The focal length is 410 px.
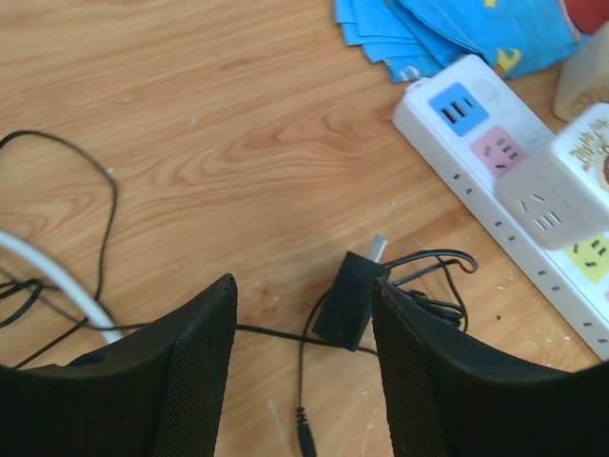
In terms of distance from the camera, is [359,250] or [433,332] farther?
[359,250]

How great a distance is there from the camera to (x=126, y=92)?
28.4 centimetres

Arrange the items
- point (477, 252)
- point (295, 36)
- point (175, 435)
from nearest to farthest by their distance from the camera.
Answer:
point (175, 435)
point (477, 252)
point (295, 36)

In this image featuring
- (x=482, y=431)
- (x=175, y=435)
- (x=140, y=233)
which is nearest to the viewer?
(x=482, y=431)

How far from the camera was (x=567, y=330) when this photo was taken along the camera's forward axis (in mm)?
274

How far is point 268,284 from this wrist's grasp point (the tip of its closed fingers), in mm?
109

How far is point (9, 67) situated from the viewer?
10.92 inches

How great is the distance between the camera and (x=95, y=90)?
28.1 cm

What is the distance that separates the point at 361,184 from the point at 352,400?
0.141 metres

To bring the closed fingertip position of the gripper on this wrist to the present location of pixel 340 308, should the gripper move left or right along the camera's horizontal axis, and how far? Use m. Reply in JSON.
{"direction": "right", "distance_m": 0.020}

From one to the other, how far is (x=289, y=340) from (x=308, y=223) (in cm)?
7.6

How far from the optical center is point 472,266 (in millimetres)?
280

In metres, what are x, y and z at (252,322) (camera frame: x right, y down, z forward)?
(-0.031, 0.056, 0.246)

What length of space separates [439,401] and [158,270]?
20.7cm

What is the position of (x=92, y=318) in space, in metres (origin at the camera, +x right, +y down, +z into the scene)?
(-0.115, 0.049, 0.221)

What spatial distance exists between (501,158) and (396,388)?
22.0 cm

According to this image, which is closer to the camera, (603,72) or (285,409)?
(285,409)

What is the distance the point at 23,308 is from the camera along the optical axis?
0.224m

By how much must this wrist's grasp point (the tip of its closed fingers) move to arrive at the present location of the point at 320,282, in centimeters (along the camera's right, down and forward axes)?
(1.1, 1.4, 11.1)

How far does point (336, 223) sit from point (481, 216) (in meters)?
0.101

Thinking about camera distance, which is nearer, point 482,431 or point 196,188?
point 482,431

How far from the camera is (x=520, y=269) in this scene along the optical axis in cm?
28.4

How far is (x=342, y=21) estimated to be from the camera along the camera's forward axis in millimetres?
324

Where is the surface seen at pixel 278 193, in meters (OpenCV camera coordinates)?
(-0.018, -0.023, 0.276)

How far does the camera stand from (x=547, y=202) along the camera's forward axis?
232 millimetres

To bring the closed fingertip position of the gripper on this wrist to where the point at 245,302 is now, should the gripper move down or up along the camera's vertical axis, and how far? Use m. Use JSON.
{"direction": "down", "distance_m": 0.025}

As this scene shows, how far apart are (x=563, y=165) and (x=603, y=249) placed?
9.3cm
